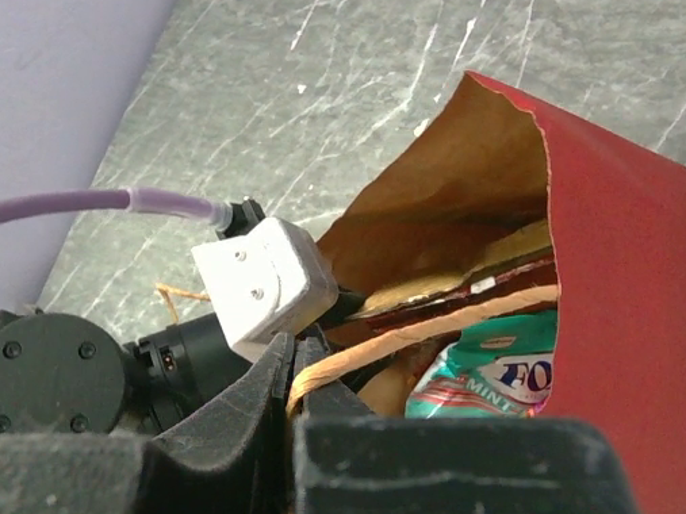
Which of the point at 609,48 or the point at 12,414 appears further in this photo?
the point at 609,48

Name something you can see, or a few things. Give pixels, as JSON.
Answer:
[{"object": "tan handle", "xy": [430, 326]}]

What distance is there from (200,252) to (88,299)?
61.1 centimetres

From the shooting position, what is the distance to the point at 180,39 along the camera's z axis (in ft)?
2.627

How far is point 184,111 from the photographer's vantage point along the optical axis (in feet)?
2.468

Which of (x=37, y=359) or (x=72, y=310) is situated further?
(x=72, y=310)

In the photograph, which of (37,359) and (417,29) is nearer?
(37,359)

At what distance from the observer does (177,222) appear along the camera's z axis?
0.699 m

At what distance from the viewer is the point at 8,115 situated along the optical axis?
2.382 ft

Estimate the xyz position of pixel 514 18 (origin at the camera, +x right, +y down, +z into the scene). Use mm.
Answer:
(170, -236, 542)

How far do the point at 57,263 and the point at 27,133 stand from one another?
0.198m

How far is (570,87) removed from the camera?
1.627 ft

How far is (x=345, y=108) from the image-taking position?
61.4cm

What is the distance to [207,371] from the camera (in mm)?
255

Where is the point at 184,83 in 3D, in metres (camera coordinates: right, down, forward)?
(-0.230, -0.251, 0.769)

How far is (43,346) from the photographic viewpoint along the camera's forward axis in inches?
7.46

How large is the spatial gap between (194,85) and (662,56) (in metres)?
0.569

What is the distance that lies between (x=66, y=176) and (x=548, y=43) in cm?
69.9
